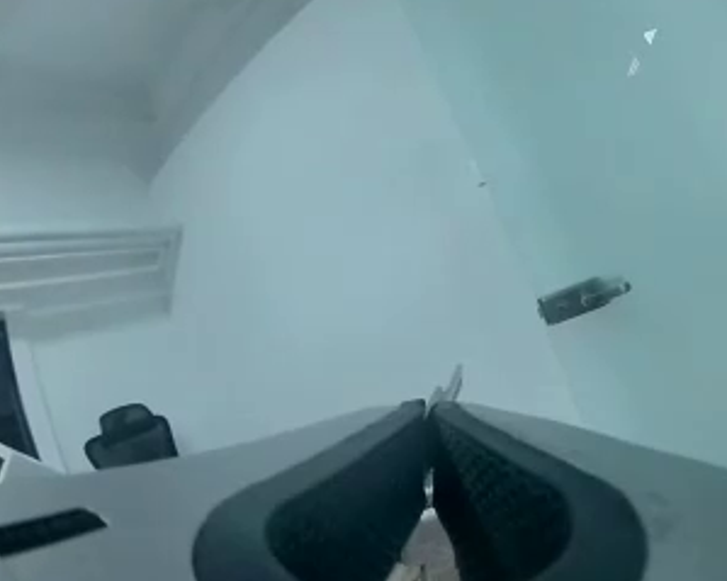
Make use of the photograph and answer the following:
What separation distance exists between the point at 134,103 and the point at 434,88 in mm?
2546

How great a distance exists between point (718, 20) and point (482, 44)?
24.54 inches

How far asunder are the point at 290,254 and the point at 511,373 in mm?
918

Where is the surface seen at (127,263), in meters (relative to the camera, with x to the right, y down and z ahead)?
(-1.511, -0.122, 2.213)

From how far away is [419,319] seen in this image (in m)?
1.10

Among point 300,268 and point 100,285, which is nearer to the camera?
point 300,268

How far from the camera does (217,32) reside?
1.86m

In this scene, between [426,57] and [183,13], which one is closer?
[426,57]

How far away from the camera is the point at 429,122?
101.1 centimetres

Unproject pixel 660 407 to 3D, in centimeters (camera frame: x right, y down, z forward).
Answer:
(67.8, 30.9, 70.1)

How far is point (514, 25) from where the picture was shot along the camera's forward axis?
75.1 centimetres

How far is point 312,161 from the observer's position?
132.8 cm

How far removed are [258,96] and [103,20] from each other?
145.7 centimetres

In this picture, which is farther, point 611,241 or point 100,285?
point 100,285

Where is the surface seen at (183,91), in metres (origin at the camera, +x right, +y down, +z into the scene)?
(-1.219, -1.238, 2.092)

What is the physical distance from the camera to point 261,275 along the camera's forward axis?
157.2cm

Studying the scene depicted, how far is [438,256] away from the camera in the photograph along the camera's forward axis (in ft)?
3.38

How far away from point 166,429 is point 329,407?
1075mm

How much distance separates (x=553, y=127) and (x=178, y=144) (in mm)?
2098

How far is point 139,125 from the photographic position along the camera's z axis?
2.39 meters

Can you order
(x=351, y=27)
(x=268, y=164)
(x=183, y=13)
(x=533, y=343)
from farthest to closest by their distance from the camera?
1. (x=183, y=13)
2. (x=268, y=164)
3. (x=351, y=27)
4. (x=533, y=343)

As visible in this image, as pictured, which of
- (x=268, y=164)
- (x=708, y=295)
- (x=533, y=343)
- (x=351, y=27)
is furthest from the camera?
(x=268, y=164)

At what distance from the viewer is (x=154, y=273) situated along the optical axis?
7.509 feet
